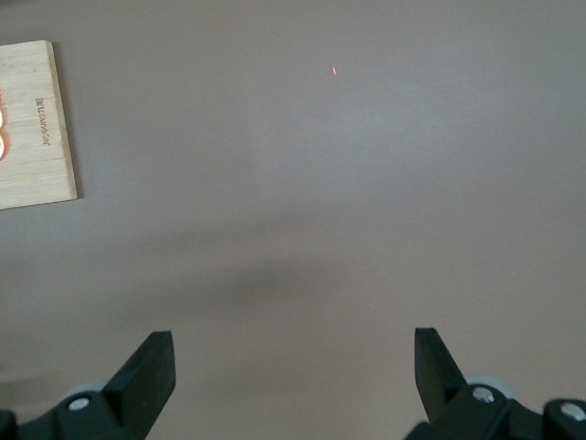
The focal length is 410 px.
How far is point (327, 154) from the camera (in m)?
0.615
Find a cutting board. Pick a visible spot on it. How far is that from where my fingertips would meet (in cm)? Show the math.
Where the fingertips would meet: pixel (295, 336), depth ~ 16.4 cm
Cutting board: pixel (26, 164), depth ~ 60.4 cm
Forward = object depth - fingertip depth = 60.4 - 16.4 = 44.0 cm
Right of the fingertips ~ -42.9 cm
Down from the fingertips ~ -9.5 cm
Total distance = sqrt(forward**2 + right**2 + down**2) = sqrt(44.0**2 + (-42.9)**2 + (-9.5)**2) = 62.2 cm
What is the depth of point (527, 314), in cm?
62.6
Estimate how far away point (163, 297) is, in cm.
62.8
